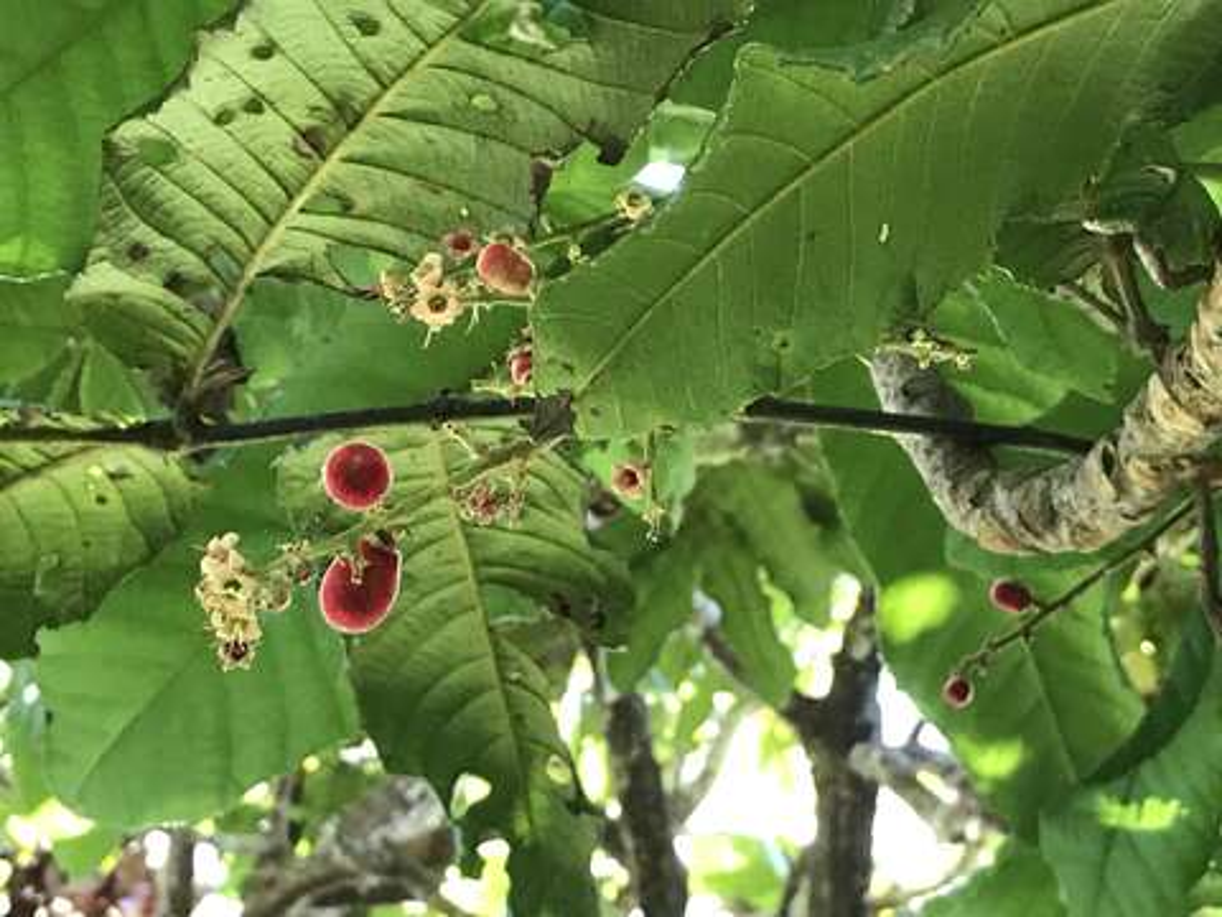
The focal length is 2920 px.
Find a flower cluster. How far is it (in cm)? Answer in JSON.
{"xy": [238, 599], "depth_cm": 40.7}
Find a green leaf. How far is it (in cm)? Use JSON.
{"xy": [179, 689], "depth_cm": 53.1}
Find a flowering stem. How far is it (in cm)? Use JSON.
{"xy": [1070, 594], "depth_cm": 53.5}
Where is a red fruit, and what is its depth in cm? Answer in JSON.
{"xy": [360, 589], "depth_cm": 42.4}
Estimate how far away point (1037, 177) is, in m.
0.382
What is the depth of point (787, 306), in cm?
38.7
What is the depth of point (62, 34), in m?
0.416
